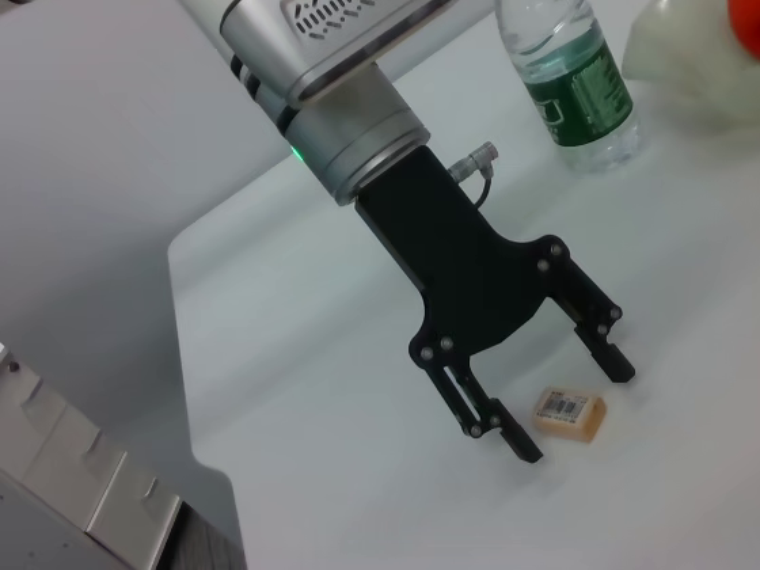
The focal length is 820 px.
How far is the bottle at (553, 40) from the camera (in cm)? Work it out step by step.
Actual size ≈ 5.9 cm
Edges: (511, 59), (597, 22)
Size in pixels = sqrt((597 - 511)^2 + (59 - 22)^2) = 94 px
Depth = focal length * actual size / size in pixels = 820 * 5.9 / 94 = 51.5 cm
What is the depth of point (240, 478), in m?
0.518
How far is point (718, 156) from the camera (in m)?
0.523
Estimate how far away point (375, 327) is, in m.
0.571
